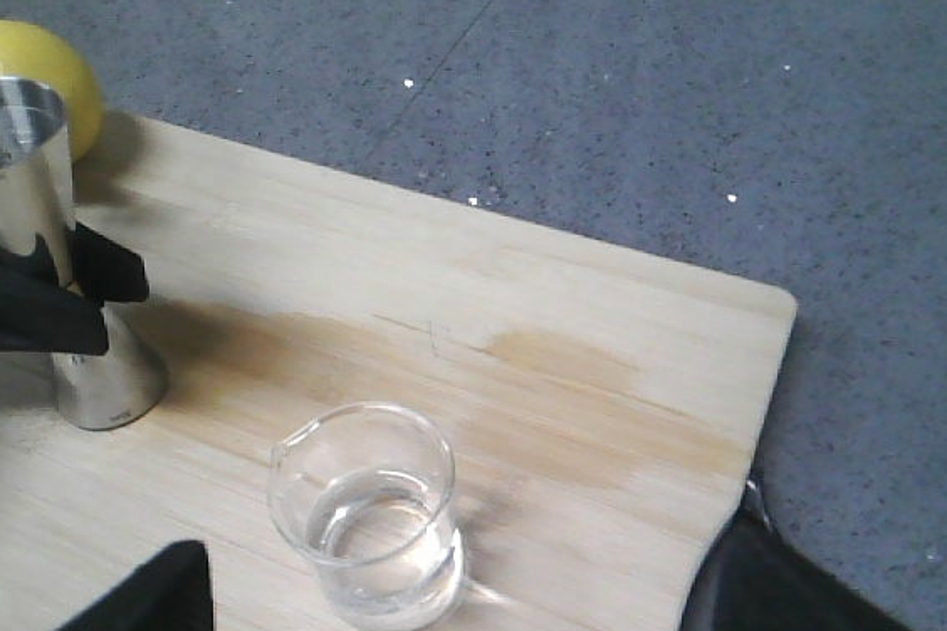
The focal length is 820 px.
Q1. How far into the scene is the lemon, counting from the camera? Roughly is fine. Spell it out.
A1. three hundred forty-two millimetres

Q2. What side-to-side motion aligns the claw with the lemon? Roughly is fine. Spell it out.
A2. left by one hundred ninety-two millimetres

